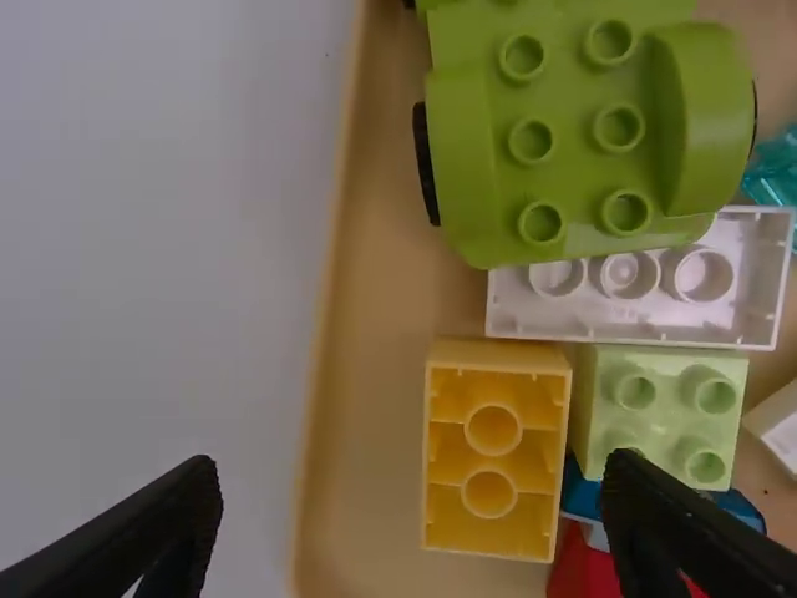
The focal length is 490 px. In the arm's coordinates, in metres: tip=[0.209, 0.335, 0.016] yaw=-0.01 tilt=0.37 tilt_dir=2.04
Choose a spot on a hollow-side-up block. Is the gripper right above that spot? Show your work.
Hollow-side-up block: pixel (492, 449)
Where the gripper would land: (429, 432)
Error right in the picture ≈ 0.015 m
Error up in the picture ≈ -0.004 m
Picture right, in the arm's axes = (cos(yaw), sin(yaw)) = (cos(-0.01), sin(-0.01)) = (1.000, -0.010)
Picture up, in the arm's axes = (-sin(yaw), cos(yaw)) = (0.010, 1.000)
Move = error right · picture right + error up · picture up = 0.015 · (1.000, -0.010) + (-0.004) · (0.010, 1.000) = (0.015, -0.004) m
Goal = tip + move = (0.209, 0.335) + (0.015, -0.004) = (0.224, 0.331) m
Distance to move = √(0.015² + (-0.004)²) = 0.016 m
Lined up (within 0.02 m)? 0.016 < 0.02, so yes
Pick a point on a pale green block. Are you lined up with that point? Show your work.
Pale green block: pixel (663, 416)
Where the gripper would land: (429, 432)
Error right in the picture ≈ 0.056 m
Error up in the picture ≈ 0.005 m
Picture right, in the arm's axes = (cos(yaw), sin(yaw)) = (cos(-0.01), sin(-0.01)) = (1.000, -0.010)
Picture up, in the arm's axes = (-sin(yaw), cos(yaw)) = (0.010, 1.000)
Move = error right · picture right + error up · picture up = 0.056 · (1.000, -0.010) + 0.005 · (0.010, 1.000) = (0.056, 0.004) m
Goal = tip + move = (0.209, 0.335) + (0.056, 0.004) = (0.265, 0.339) m
Distance to move = √(0.056² + 0.004²) = 0.056 m
Lined up (within 0.02 m)? 0.056 ≥ 0.02, so no
